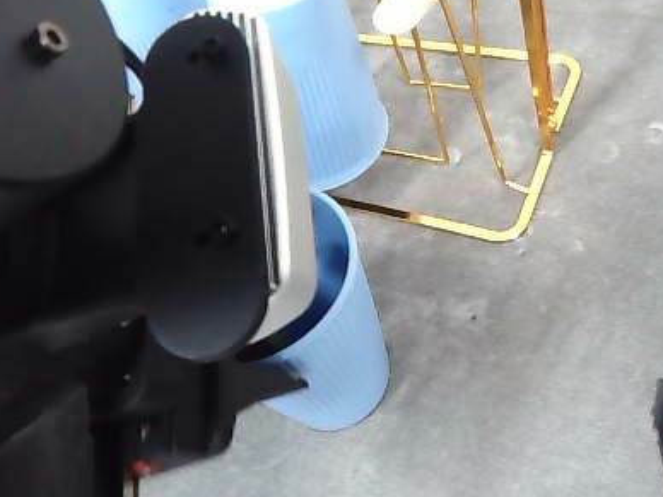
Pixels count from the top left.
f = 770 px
greater camera distance (the point at (588, 108), the cup seen at (340, 327))	the point at (588, 108)
range to the point at (622, 81)	0.418 m
the point at (588, 108) distance from the cup seen at (340, 327)	0.218 m
depth at the point at (484, 402)	0.351 m
